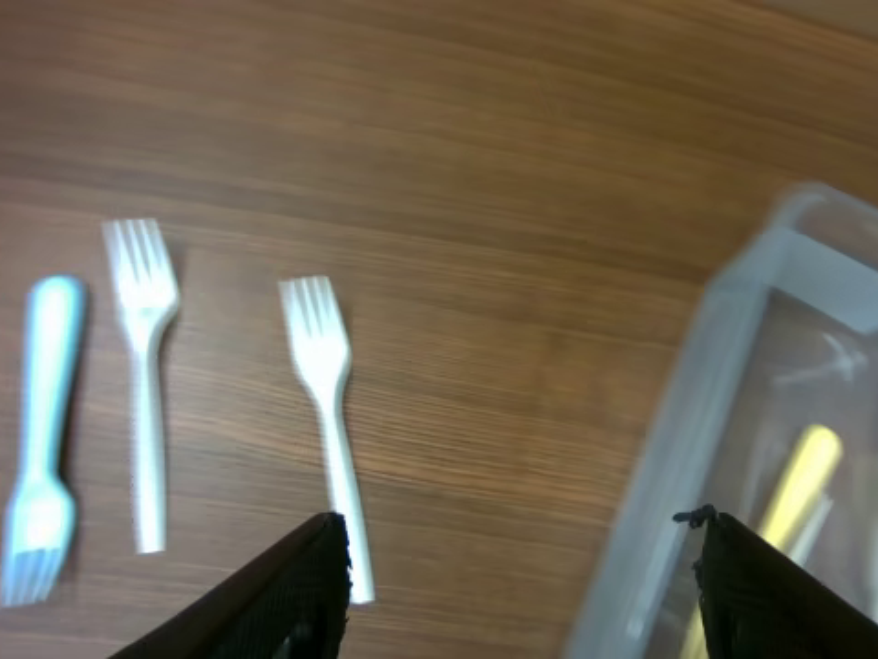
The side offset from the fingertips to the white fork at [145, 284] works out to 0.21 metres to the left.
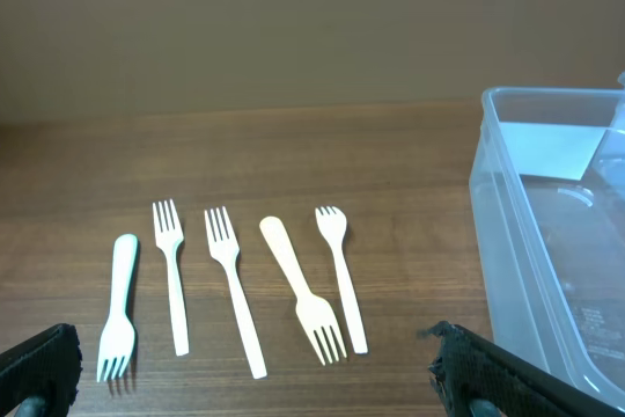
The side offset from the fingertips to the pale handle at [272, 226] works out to 0.01 metres to the right.
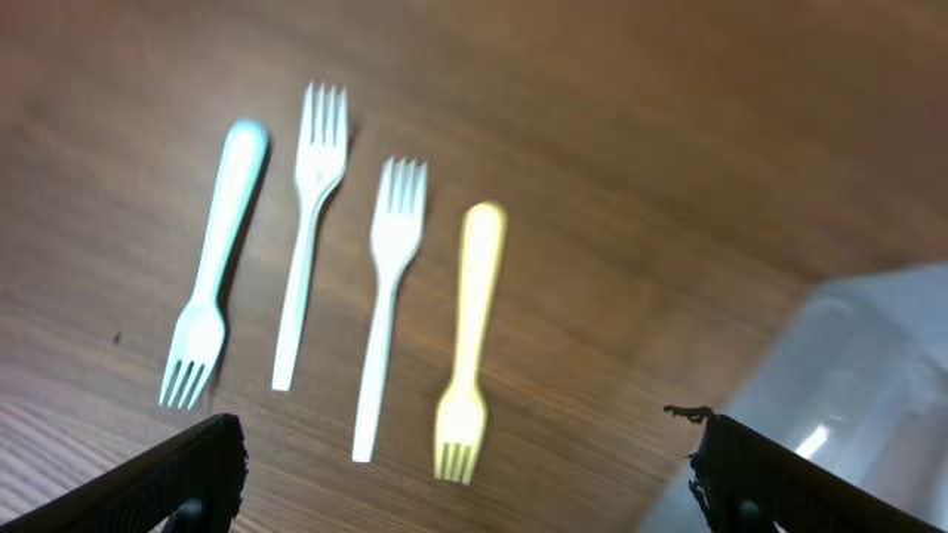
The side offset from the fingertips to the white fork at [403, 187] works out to 0.04 metres to the left.
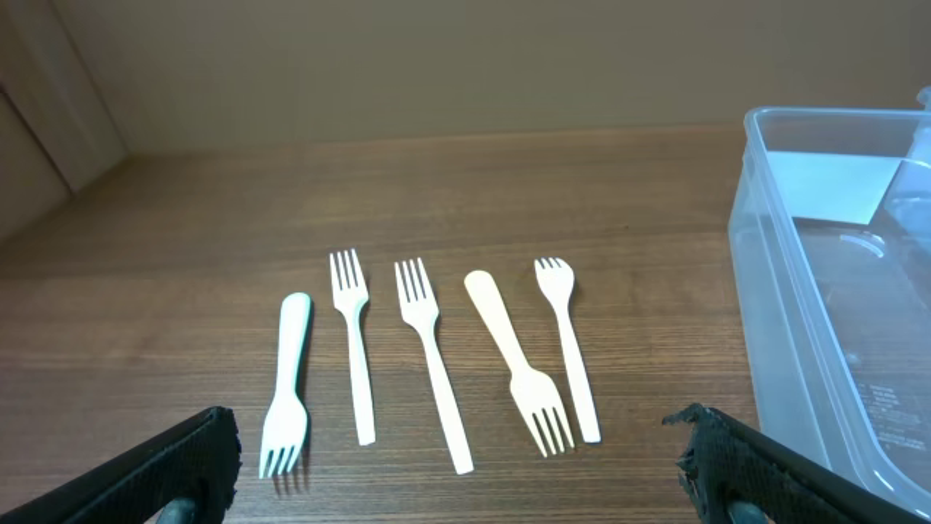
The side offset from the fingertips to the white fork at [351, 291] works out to 0.09 metres to the left.
